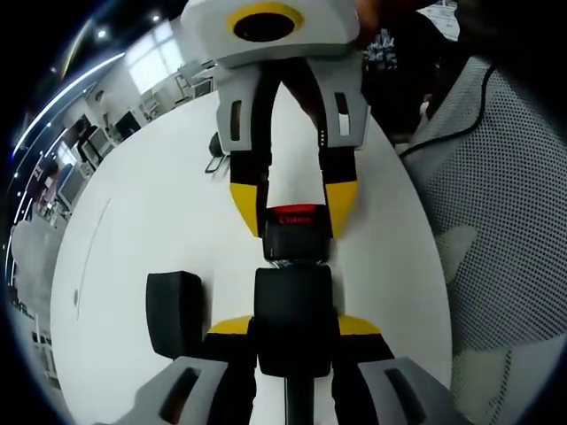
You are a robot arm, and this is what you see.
Could you estimate how far the spot at pixel (140, 207) is from the camera, in centimeters? Round it. Tell me briefly.

Close to 21 cm.

Tell me the distance from the camera to the spot at pixel (448, 207). Give it in centimeters. Round it. Tell me briefly.

It's roughly 14 cm from the lens.

Note to self: check how much farther the spot at pixel (380, 188) is from the camera than the spot at pixel (355, 282). Give it in centimeters. Round it. Tell me briefly.

The gap is 4 cm.

How far from the camera would you say the spot at pixel (359, 88) is, in centimeters? Round it. Tell me briefly.

Looks like 8 cm.

How much farther than the spot at pixel (236, 80) is the spot at pixel (153, 105) from the camera, in centimeters? Round it. Tell me briefly.

It's 260 cm farther away.

So how far is the spot at pixel (355, 282) from the spot at pixel (359, 88), in centimeters? Round it. Tell me briefly.

Around 13 cm.

How far from the spot at pixel (236, 80) is the spot at pixel (153, 105), in centimeters? Round it. Tell me briefly.

470 cm

